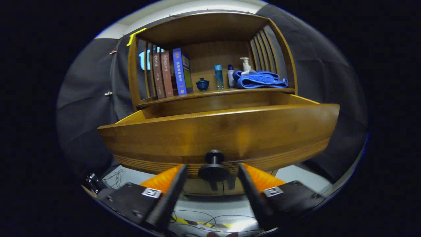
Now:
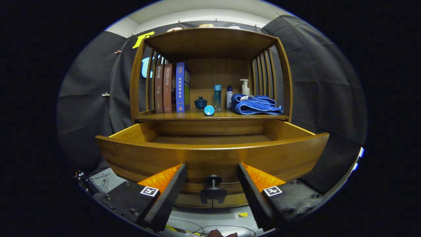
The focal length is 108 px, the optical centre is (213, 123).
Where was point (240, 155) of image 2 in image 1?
[242, 121]
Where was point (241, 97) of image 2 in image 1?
[242, 72]
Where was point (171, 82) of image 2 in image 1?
[169, 67]
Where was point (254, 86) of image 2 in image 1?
[256, 65]
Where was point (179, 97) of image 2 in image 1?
[180, 80]
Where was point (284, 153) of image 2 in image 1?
[293, 120]
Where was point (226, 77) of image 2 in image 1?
[225, 58]
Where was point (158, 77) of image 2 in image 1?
[156, 65]
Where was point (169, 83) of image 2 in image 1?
[167, 69]
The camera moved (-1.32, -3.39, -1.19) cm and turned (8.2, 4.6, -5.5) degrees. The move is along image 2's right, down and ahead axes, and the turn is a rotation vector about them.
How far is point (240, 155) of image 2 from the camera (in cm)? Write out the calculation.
Match in image 1: (242, 121)
Lens distortion: too large to triangulate
Depth by eye ≈ 14.4 cm
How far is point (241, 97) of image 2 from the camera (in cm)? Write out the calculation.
Match in image 1: (242, 72)
Lens distortion: too large to triangulate
Depth by eye ≈ 36.5 cm
